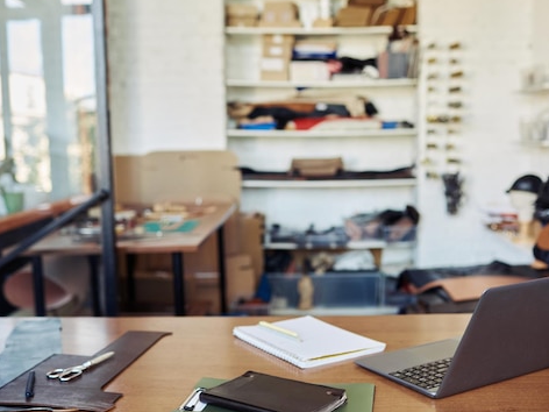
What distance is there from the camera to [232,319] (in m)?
1.81

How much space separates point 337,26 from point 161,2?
1.27 meters

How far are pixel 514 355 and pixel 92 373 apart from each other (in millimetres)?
799

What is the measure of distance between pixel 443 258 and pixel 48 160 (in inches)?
112

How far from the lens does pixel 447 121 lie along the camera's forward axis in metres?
5.08

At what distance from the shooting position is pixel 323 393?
122 cm

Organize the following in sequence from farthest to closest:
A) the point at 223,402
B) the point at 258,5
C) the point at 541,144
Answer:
the point at 258,5, the point at 541,144, the point at 223,402

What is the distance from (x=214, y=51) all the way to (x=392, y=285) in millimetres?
2068

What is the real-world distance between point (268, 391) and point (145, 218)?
312 centimetres

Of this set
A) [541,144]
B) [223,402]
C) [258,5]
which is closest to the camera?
[223,402]

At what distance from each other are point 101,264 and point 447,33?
2.96m

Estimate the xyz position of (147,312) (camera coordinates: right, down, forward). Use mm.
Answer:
(-811, 678, 4634)

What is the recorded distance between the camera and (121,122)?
5.28 metres

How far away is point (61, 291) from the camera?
3549 millimetres

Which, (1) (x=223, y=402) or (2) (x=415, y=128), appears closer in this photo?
(1) (x=223, y=402)

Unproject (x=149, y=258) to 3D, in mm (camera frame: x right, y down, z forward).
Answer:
(-852, 361, 4960)

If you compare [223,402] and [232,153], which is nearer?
[223,402]

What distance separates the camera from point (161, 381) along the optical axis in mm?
1368

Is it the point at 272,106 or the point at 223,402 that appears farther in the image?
the point at 272,106

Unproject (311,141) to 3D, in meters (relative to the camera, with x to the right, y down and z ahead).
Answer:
(0.28, -0.49, 5.54)

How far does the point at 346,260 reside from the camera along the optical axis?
511cm

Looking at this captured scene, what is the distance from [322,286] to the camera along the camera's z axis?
16.1 ft

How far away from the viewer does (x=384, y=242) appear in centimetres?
519
